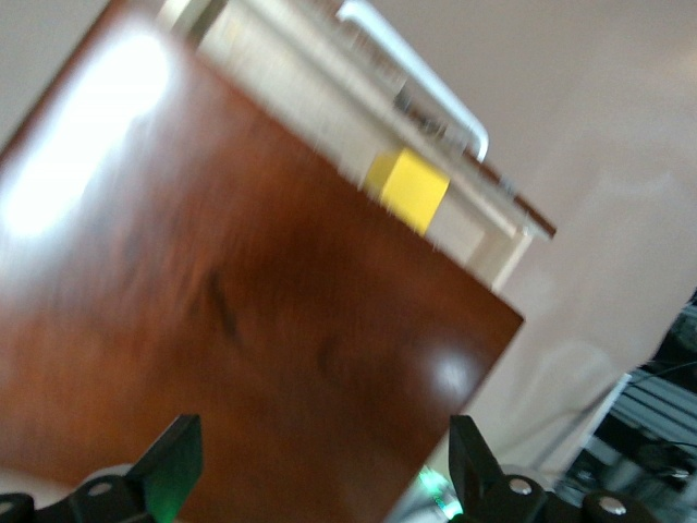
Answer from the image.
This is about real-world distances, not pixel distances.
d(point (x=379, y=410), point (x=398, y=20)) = 410 mm
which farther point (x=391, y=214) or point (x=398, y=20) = Point (x=398, y=20)
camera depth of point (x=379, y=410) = 315 mm
